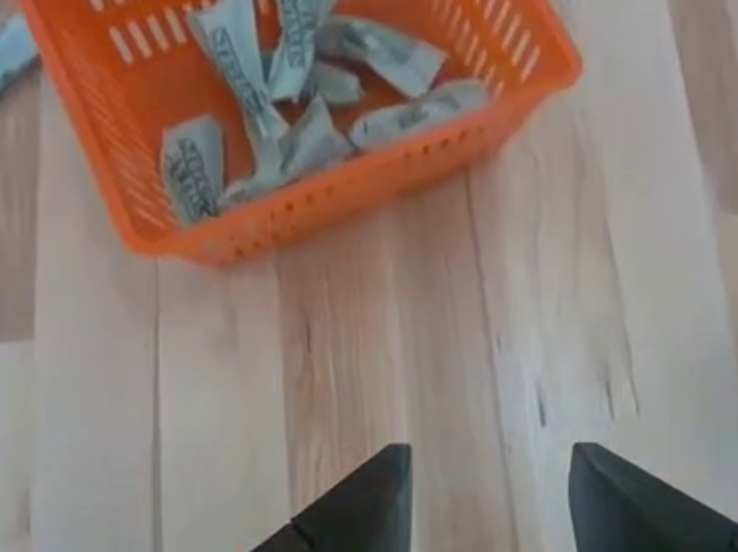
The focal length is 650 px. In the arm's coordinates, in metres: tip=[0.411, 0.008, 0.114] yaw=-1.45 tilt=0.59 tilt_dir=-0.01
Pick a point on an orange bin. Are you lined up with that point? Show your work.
Orange bin: pixel (138, 82)
Where the gripper would land: (433, 488)
Offset right in the image ≈ -0.114 m
Offset up in the image ≈ 0.152 m
Image right, in the arm's axes = (cos(yaw), sin(yaw)) = (cos(-1.45), sin(-1.45)) = (0.121, -0.993)
Image up, in the arm's axes = (-sin(yaw), cos(yaw)) = (0.993, 0.121)
Move = offset right × image right + offset up × image up = -0.114 × (0.121, -0.993) + 0.152 × (0.993, 0.121) = (0.137, 0.132) m
Target = tip + move = (0.411, 0.008) + (0.137, 0.132) = (0.548, 0.140) m
Distance to move = √(0.137² + 0.132²) = 0.190 m
Lined up (within 0.02 m)? 0.190 ≥ 0.02, so no
